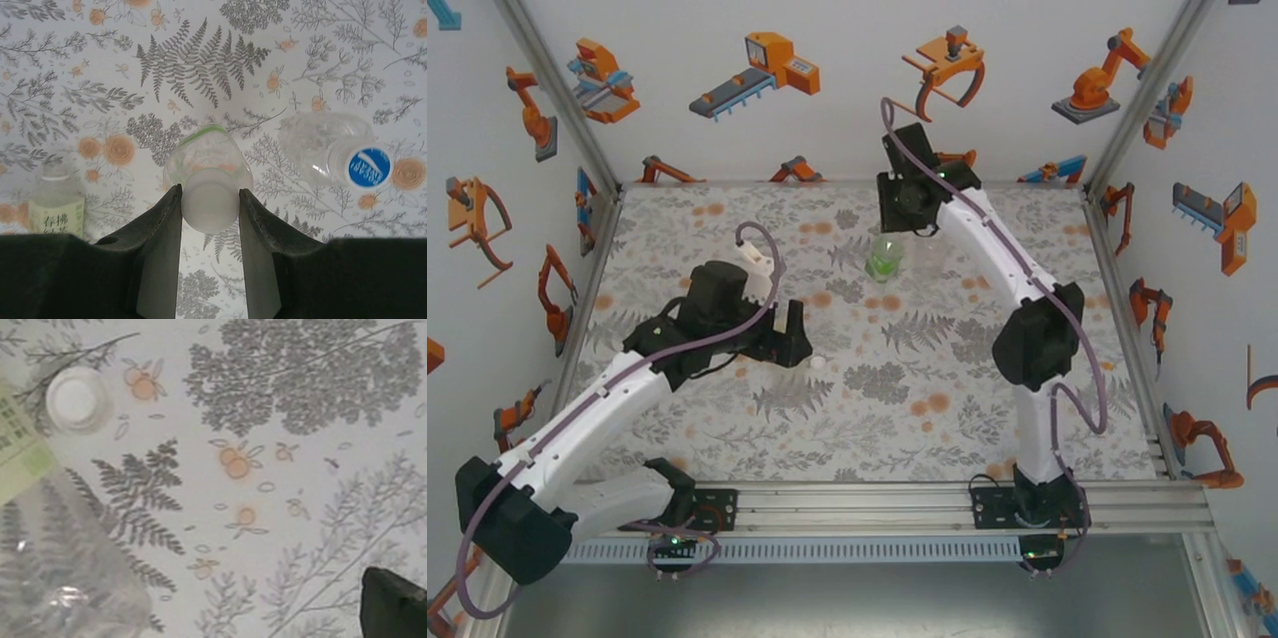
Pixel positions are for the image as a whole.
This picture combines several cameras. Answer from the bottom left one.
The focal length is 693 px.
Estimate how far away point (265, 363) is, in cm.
33.7
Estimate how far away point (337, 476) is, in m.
0.35
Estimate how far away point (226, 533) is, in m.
0.34
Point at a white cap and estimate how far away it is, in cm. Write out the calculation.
Pixel: (75, 400)
Opposite edges: (62, 372), (91, 430)
Apparent size = √((91 - 62)² + (430 - 372)²) = 65 px
Actual size ≈ 2.9 cm
Distance from the camera = focal length × actual size / apparent size = 693 × 2.9 / 65 = 30.9 cm
